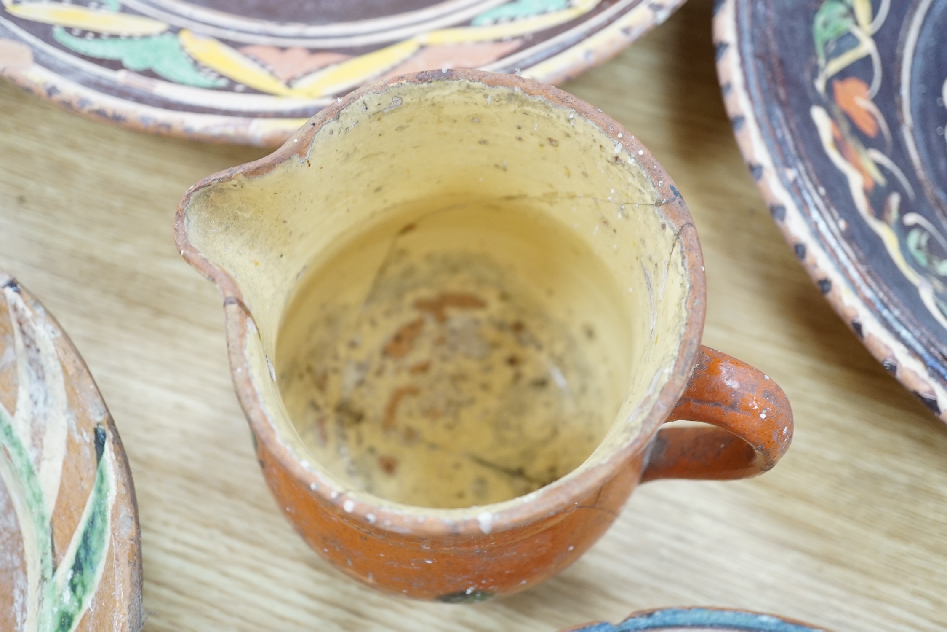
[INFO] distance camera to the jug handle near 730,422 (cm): 30
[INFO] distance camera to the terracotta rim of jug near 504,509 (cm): 28
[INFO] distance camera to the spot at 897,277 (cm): 36
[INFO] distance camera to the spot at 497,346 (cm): 40
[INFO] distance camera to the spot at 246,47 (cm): 39
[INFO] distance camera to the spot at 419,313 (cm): 40
